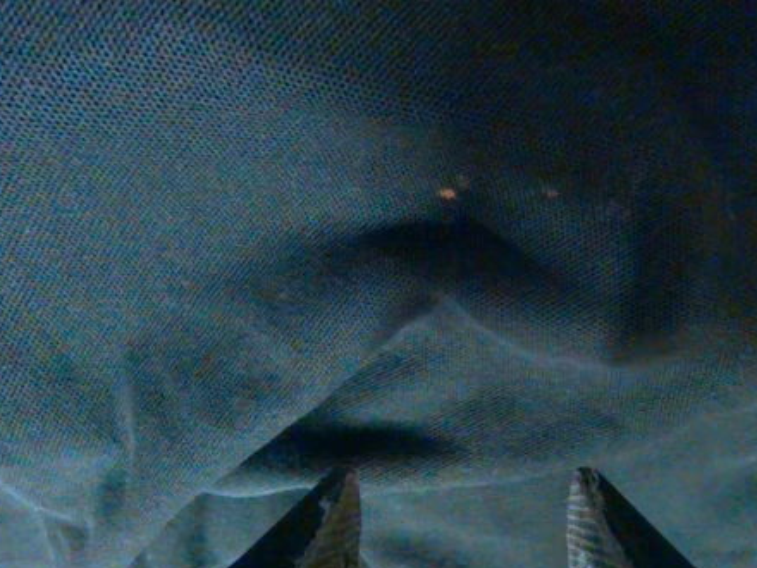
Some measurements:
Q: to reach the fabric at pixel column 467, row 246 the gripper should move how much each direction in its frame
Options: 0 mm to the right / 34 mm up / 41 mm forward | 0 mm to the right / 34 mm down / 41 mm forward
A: 0 mm to the right / 34 mm up / 41 mm forward
